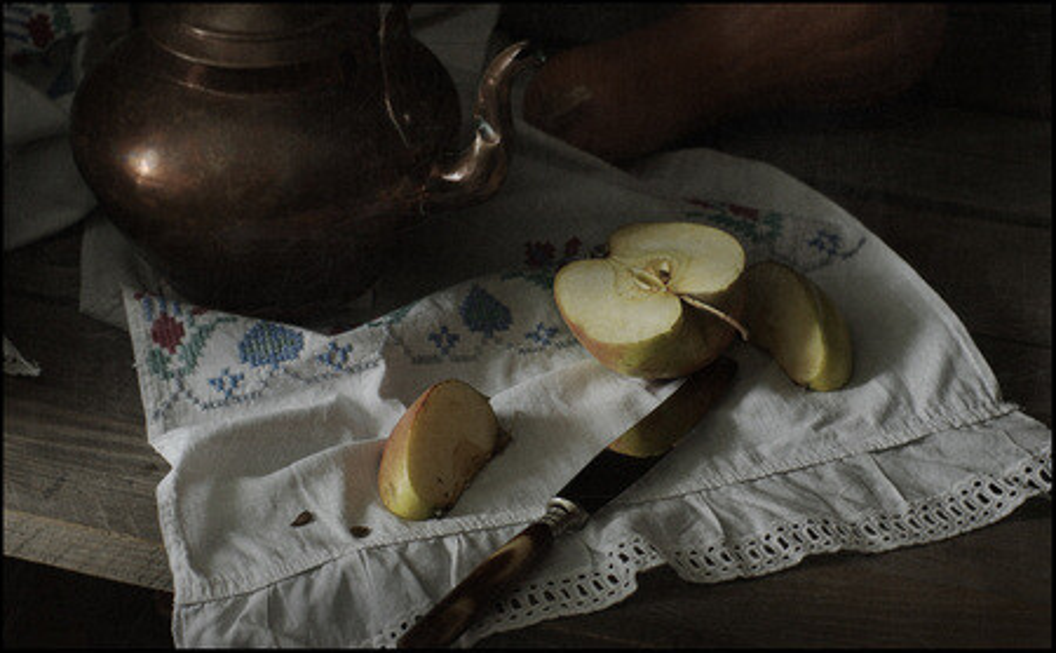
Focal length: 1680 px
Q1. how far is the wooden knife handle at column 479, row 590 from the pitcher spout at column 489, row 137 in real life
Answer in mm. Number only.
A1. 190

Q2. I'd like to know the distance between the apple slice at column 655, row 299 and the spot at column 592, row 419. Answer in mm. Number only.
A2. 56

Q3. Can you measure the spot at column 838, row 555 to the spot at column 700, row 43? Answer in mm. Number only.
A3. 318

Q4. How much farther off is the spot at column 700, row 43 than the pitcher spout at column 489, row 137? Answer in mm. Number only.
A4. 174

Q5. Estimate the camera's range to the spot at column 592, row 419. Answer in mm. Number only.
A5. 689

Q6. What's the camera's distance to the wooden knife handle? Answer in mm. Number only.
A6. 605

